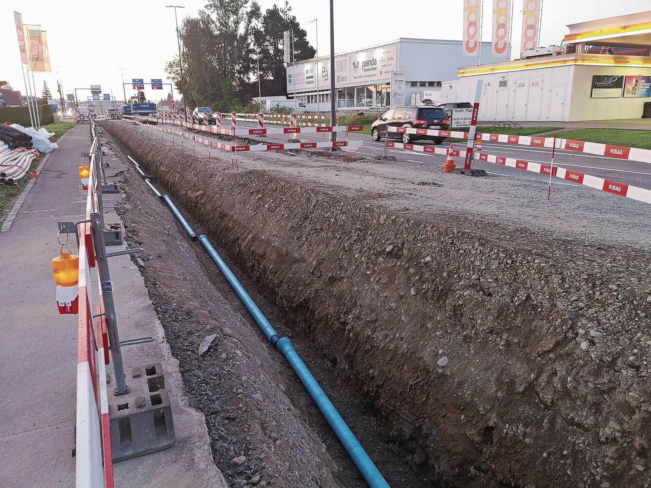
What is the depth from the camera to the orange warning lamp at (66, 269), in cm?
289.6
